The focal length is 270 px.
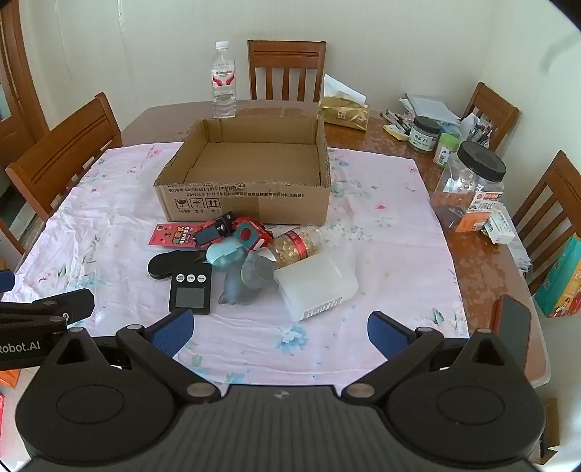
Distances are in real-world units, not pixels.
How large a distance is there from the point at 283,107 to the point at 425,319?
0.673 m

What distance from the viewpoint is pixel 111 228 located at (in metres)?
0.396

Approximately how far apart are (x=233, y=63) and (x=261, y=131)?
8.92 inches

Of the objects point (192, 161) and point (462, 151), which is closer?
point (462, 151)

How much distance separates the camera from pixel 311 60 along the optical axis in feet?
3.572

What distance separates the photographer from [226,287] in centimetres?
31.0

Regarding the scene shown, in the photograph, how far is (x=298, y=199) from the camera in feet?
1.188

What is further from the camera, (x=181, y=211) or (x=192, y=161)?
(x=192, y=161)

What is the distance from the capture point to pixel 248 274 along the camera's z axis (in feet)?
0.953

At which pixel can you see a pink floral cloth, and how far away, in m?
[381, 225], 0.413 m

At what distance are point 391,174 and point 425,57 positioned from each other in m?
1.146

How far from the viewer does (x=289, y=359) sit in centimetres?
28.3

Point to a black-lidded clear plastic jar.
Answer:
(468, 185)

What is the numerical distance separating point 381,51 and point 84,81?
1.787 meters

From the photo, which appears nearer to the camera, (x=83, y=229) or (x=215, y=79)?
(x=83, y=229)

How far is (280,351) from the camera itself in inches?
11.34

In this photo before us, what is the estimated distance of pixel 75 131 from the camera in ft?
1.737

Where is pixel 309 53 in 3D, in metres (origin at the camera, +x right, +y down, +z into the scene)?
(0.131, -0.958, 1.064)

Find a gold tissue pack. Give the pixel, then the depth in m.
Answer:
(343, 109), 0.604 m

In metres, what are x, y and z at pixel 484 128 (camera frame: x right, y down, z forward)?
(0.428, -0.257, 0.411)
